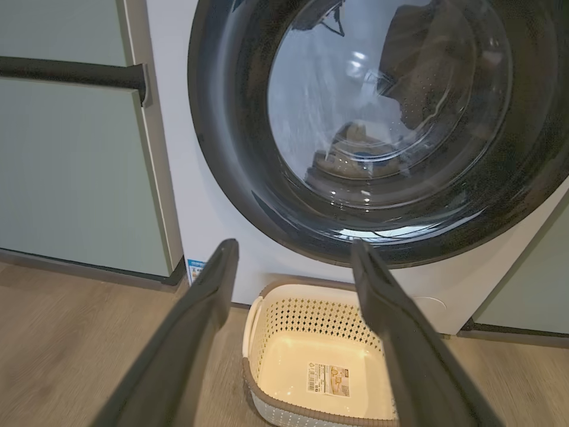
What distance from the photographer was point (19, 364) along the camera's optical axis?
0.558m

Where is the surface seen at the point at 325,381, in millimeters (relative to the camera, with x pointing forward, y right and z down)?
(546, 78, 317)

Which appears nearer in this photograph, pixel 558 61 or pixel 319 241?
pixel 558 61

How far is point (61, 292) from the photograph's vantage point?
0.694 m

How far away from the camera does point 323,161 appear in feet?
1.415

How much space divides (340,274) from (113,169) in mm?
432

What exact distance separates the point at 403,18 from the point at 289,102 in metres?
0.162

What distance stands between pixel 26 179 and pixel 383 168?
24.01 inches

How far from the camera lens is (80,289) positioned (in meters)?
0.704

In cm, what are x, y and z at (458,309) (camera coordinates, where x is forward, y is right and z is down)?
(56.3, 34.7, 19.3)

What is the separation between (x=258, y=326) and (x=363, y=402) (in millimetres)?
235

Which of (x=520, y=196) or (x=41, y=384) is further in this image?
(x=41, y=384)

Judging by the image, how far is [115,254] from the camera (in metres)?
0.605

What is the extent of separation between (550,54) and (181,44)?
0.419m

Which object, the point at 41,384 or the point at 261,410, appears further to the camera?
the point at 41,384

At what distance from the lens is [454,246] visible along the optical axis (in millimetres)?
419

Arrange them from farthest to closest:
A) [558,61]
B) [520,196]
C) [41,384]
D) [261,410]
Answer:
[41,384]
[261,410]
[520,196]
[558,61]

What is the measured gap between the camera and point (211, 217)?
1.667 ft

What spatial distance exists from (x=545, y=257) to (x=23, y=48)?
33.08 inches

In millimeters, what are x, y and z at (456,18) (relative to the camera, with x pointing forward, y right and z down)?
(296, 187, -213)

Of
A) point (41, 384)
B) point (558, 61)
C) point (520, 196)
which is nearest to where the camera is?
point (558, 61)

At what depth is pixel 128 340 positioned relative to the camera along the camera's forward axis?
0.610 meters

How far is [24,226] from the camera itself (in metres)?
0.595
